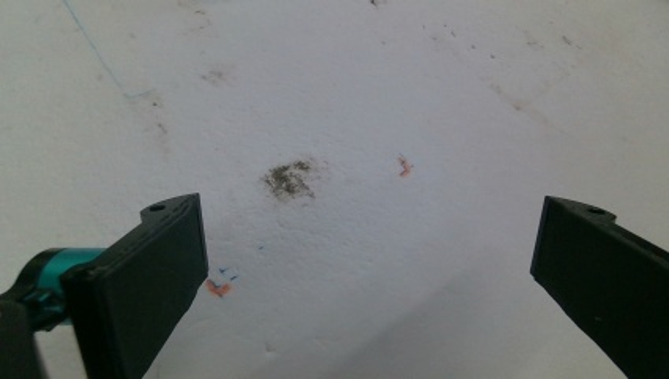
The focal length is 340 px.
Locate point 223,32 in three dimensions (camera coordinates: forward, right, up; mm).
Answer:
(198, -65, 91)

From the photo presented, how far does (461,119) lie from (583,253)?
4.92 inches

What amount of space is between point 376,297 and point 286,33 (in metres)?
0.161

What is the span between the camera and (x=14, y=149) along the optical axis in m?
0.141

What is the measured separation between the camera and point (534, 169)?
18.1 cm

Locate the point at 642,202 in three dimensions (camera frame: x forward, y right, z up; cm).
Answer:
(18.2, 16.5, -0.7)

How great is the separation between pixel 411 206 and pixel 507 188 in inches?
2.14

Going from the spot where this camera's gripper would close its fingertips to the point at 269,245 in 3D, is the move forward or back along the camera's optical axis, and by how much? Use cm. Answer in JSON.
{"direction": "forward", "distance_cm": 2.5}

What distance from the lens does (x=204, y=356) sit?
0.116 metres

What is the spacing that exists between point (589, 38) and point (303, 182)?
0.258 metres

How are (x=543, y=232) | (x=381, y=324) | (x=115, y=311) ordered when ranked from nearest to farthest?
1. (x=115, y=311)
2. (x=543, y=232)
3. (x=381, y=324)

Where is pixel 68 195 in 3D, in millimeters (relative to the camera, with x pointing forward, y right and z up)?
(135, -106, -2)

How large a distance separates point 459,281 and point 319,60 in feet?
0.460

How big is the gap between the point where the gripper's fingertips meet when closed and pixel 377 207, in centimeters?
4.3

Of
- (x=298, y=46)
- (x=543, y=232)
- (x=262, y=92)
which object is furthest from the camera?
(x=298, y=46)

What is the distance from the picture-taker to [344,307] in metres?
0.131

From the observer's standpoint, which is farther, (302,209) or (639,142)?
(639,142)

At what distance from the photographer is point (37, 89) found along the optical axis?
15.9 cm

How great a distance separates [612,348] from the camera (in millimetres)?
72

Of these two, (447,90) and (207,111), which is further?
(447,90)

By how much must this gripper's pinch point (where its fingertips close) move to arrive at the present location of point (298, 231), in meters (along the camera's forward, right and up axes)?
(0.030, -0.025, -0.010)

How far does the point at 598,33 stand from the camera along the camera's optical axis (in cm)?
26.5

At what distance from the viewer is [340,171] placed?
0.162m

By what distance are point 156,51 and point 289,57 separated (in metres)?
0.071

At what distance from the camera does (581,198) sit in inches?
6.96

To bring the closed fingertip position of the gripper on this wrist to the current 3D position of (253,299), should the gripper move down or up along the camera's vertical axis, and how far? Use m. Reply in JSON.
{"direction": "down", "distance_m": 0.033}

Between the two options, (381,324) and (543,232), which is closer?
(543,232)
